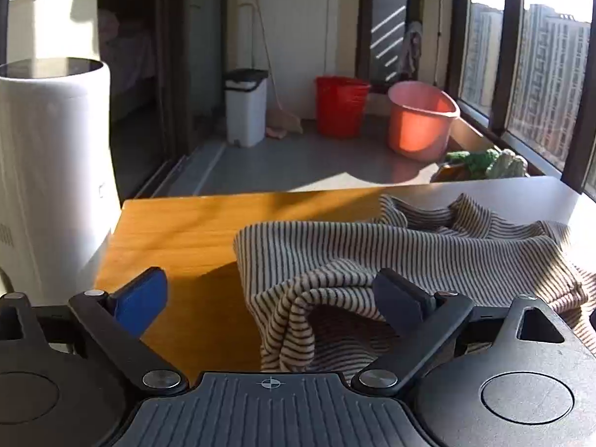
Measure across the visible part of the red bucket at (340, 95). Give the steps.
True size ~ 27.1 cm
Opposite edges: (316, 107), (364, 107)
Apparent size = 364 - 316 = 48 px
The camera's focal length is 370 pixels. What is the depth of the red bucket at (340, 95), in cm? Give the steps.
Distance = focal length * true size / apparent size = 370 * 27.1 / 48 = 208.9 cm
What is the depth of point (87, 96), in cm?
22.7
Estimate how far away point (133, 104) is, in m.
2.107
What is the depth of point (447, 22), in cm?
197.1
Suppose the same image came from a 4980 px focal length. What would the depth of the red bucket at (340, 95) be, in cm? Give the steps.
Distance = focal length * true size / apparent size = 4980 * 27.1 / 48 = 2811.6 cm
